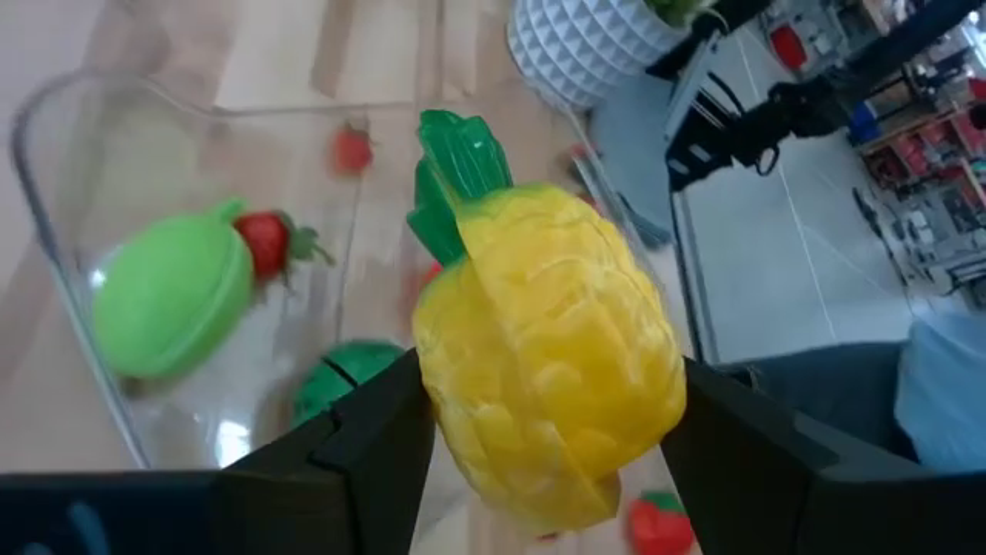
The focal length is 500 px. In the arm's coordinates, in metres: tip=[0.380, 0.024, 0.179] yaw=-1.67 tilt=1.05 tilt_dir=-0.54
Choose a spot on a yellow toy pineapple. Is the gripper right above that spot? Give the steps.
Yellow toy pineapple: at (549, 358)
Spot straight below the gripper: (293, 484)
Error right in the image ≈ -0.022 m, ignoring height (the point only appears right of the landing spot because of the viewpoint)
Error up in the image ≈ -0.011 m, ignoring height (the point only appears above the landing spot because of the viewpoint)
Image right, in the arm's axes = (cos(yaw), sin(yaw)) = (cos(-1.67), sin(-1.67)) = (-0.099, -0.995)
Image up, in the arm's axes = (-sin(yaw), cos(yaw)) = (0.995, -0.099)
Move = error right × image right + error up × image up = -0.022 × (-0.099, -0.995) + (-0.011) × (0.995, -0.099) = (-0.009, 0.023) m
Target = tip + move = (0.380, 0.024) + (-0.009, 0.023) = (0.371, 0.047) m
Distance to move = √((-0.009)² + 0.023²) = 0.025 m
Lined up (within 0.02 m)? 0.025 ≥ 0.02, so no
